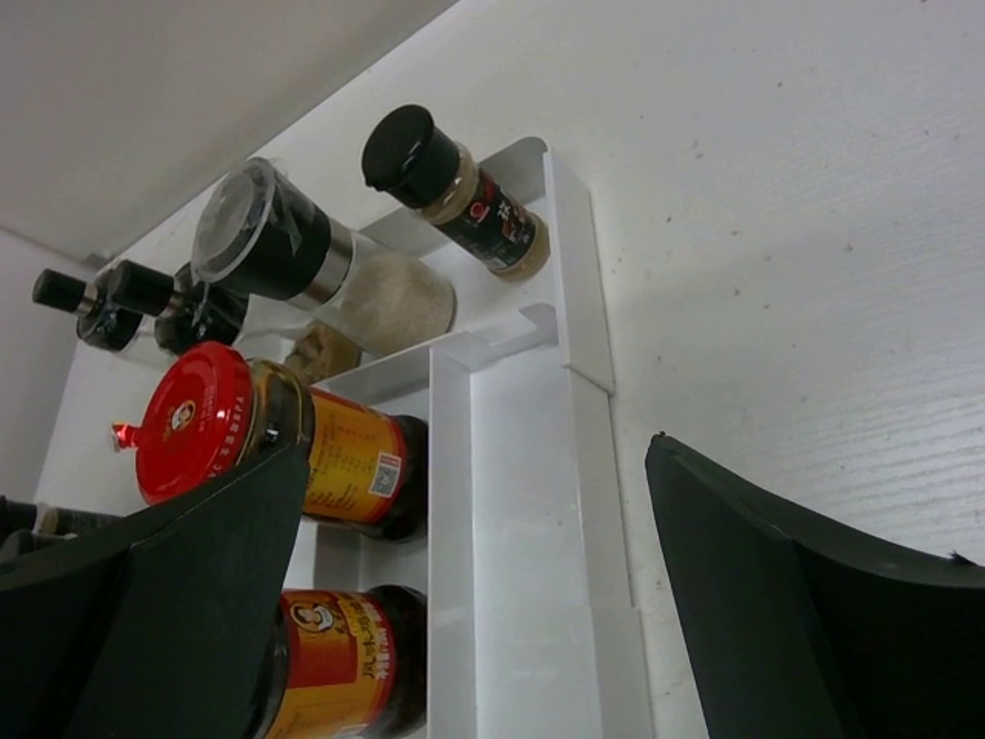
- the black-capped jar at pixel (447, 185) width: 3.5 centimeters
- approx. length of the black-capped jar at pixel (447, 185): 10.8 centimeters
- Euclidean distance the grey-lidded jar at pixel (294, 247) to the black-capped jar at pixel (447, 185): 7.4 centimeters
